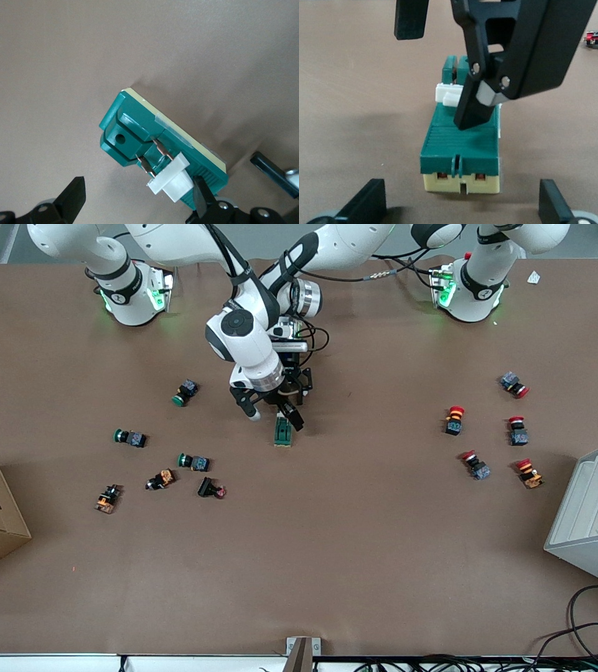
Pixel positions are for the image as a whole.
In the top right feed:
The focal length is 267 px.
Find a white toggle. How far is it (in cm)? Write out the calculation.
Location: (448, 93)
Edge pixels: (447, 106), (449, 85)
Apparent size = sqrt((449 - 447)^2 + (106 - 85)^2) = 21 px
Real size ≈ 1.4 cm
Distance = focal length * real size / apparent size = 267 * 1.4 / 21 = 17.8 cm
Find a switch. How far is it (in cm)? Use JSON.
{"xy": [463, 143], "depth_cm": 15.2}
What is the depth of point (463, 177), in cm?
15.1
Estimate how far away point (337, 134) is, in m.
0.208
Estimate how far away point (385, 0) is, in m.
0.687
